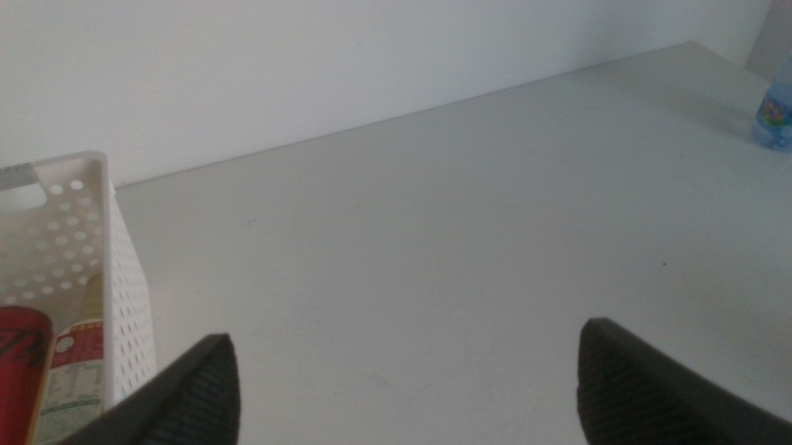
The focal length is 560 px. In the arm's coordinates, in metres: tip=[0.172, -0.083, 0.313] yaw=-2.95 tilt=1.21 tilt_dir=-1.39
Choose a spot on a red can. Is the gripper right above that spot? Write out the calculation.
Red can: pixel (26, 325)
Going straight down, the gripper lands: below the image
Gap right in the image ≈ -0.280 m
Gap up in the image ≈ 0.202 m
Image right, in the arm's axes = (cos(yaw), sin(yaw)) = (cos(-2.95), sin(-2.95)) = (-0.982, -0.190)
Image up, in the arm's axes = (-sin(yaw), cos(yaw)) = (0.190, -0.982)
Move = gap right · image right + gap up · image up = -0.280 · (-0.982, -0.190) + 0.202 · (0.190, -0.982) = (0.313, -0.145) m
New position = tip + move = (0.172, -0.083) + (0.313, -0.145) = (0.485, -0.228) m
Length of the move = √(0.313² + (-0.145)²) = 0.345 m
Lined up (within 0.02 m)? 0.345 ≥ 0.02, so no
